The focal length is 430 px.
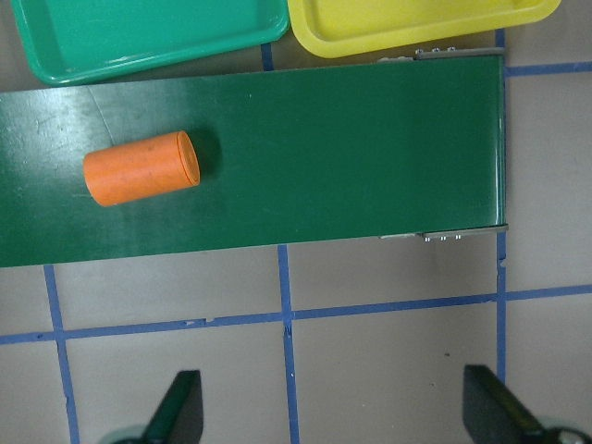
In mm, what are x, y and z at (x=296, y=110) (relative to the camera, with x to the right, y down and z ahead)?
(-1, -96, 371)

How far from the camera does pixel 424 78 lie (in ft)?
1.22

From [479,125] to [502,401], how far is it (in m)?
0.31

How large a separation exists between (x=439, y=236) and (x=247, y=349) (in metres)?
0.24

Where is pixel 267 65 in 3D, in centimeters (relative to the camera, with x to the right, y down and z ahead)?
(-3.0, -15.7, 43.0)

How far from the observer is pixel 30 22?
397 mm

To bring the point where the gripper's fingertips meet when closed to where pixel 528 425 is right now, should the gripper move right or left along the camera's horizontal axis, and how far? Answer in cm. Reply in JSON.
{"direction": "right", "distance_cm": 4.7}

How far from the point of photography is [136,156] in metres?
0.34

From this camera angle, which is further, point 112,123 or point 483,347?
point 483,347

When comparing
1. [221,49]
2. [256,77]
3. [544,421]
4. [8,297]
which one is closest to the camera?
[256,77]

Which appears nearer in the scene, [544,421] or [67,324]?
[67,324]

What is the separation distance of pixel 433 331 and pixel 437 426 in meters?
0.12

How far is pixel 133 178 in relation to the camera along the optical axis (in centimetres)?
34.4

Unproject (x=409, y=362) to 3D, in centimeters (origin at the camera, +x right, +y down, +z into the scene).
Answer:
(12.5, 15.8, 48.4)

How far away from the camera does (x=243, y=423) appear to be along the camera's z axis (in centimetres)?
48.8

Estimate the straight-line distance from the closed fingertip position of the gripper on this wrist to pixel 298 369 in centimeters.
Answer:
33.8

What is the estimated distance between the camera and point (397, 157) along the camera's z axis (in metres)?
0.38

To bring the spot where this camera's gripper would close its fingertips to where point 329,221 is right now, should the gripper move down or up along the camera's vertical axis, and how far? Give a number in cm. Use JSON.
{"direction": "up", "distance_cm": 5.8}

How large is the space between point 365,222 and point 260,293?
5.91 inches

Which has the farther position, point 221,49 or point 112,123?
point 221,49

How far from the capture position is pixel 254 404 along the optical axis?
19.08 inches

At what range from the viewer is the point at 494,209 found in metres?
0.39

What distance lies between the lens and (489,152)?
384 mm

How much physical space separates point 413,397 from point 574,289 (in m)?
0.22

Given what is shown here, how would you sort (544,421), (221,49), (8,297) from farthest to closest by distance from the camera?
(544,421), (8,297), (221,49)

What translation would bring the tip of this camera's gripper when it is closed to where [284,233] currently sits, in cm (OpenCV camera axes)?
(-2.4, -4.7, 22.4)

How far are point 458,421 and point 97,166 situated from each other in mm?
468
